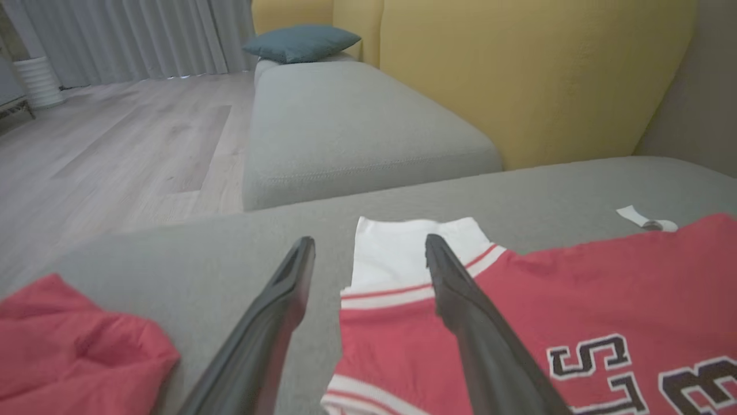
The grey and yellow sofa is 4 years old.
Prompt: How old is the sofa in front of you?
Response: The sofa is 4 years old.

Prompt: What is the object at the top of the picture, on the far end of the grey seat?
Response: It is a teal cushion.

Prompt: The surface at (230, 181) or the jersey at pixel (575, 288), farther from camera? Answer in JSON.
Response: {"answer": "surface at (230, 181)"}

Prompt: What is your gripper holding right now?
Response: Nothing, it's empty.

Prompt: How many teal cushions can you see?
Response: Just one.

